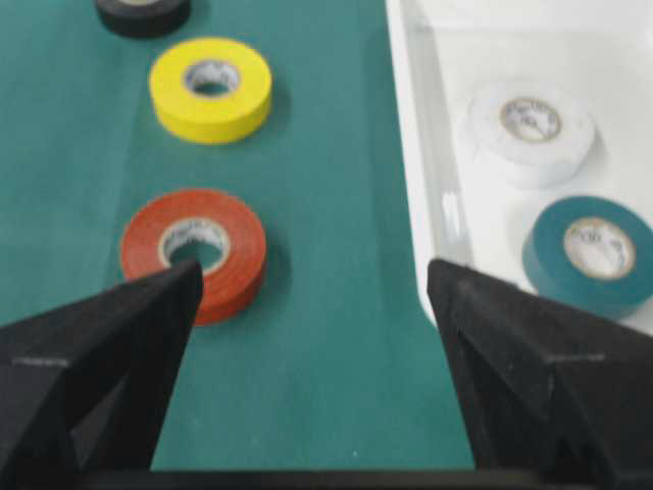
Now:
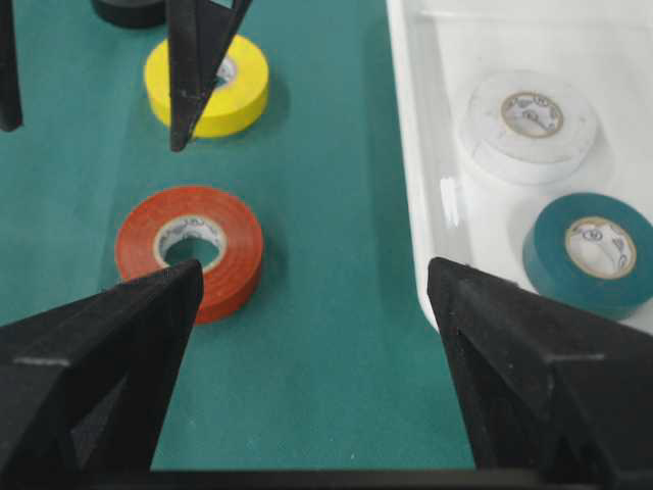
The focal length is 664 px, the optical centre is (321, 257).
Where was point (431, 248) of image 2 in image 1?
[431, 248]
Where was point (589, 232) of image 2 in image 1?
[587, 233]
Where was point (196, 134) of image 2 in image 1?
[200, 140]
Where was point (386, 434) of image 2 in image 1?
[388, 432]
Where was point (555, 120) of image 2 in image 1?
[553, 126]
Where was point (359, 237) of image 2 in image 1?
[361, 239]
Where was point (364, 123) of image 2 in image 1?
[365, 128]
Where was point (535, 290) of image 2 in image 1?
[534, 291]
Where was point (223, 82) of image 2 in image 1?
[227, 90]
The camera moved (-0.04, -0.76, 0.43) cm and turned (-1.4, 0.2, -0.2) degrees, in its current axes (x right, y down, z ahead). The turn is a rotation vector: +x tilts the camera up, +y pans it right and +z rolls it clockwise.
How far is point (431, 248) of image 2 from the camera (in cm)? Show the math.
In image 1: (431, 248)
Lens distortion: small
Corrected for the turn = (431, 248) rotated by (1.4, -0.2, 0.2) degrees = (429, 232)
Shift in y = 232 − 248 = -16 px
Pixels from centre = 232 − 257 = -25 px
Depth = (focal length × move down − pixels from centre × move ahead) / shift = (664 × (-0.76) − (-25) × 0.43) / (-16) = (-504.64 − (-10.75)) / (-16) = -493.89 / (-16) = 30.9 cm
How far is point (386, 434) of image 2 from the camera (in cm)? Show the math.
In image 1: (388, 432)
Lens distortion: small
Corrected for the turn = (388, 432) rotated by (1.4, -0.2, 0.2) degrees = (385, 415)
Shift in y = 415 − 434 = -19 px
Pixels from centre = 415 − 257 = 158 px
Depth = (focal length × move down − pixels from centre × move ahead) / shift = (664 × (-0.76) − 158 × 0.43) / (-19) = (-504.64 − 67.94) / (-19) = -572.58 / (-19) = 30.1 cm
